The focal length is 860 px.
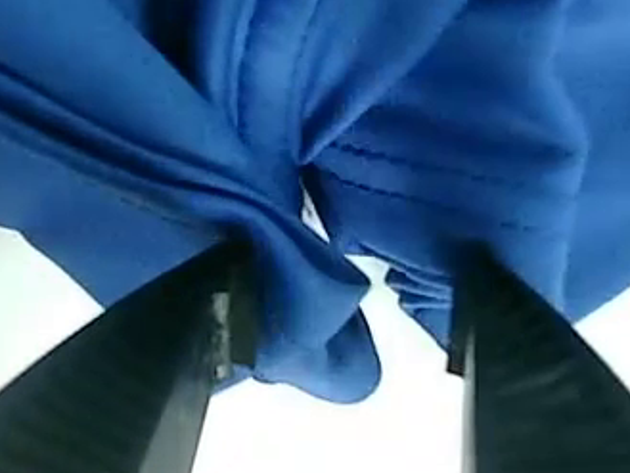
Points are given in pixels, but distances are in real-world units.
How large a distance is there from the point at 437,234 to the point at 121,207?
0.053 metres

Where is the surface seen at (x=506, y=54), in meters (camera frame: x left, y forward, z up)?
(-0.028, 0.125, 0.027)

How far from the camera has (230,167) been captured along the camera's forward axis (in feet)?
0.433

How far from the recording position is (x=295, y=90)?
12.9 cm

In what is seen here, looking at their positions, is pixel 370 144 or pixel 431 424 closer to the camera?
pixel 370 144

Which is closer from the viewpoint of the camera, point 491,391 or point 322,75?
point 491,391

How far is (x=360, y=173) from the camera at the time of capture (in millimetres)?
138

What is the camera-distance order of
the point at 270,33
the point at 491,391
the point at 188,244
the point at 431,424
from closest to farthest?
1. the point at 491,391
2. the point at 270,33
3. the point at 188,244
4. the point at 431,424

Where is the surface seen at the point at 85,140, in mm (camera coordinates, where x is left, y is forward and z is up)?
(35, 132, 15)

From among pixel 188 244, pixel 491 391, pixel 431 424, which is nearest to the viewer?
pixel 491 391

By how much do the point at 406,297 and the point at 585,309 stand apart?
1.24 inches

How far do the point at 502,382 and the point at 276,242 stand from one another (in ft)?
0.153

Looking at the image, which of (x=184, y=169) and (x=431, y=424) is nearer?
(x=184, y=169)

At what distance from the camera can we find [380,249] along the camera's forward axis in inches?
5.62

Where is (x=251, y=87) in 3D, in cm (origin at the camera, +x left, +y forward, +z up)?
(1.0, 12.9, 2.3)

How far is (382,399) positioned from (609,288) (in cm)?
5.0

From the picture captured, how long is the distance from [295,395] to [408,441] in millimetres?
26

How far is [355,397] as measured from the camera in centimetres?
17.1

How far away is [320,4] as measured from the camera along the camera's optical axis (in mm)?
121

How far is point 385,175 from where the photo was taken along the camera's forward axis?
138mm

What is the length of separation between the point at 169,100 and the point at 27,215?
4.0 centimetres

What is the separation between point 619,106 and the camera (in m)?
0.133

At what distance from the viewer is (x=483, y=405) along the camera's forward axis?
0.322 ft
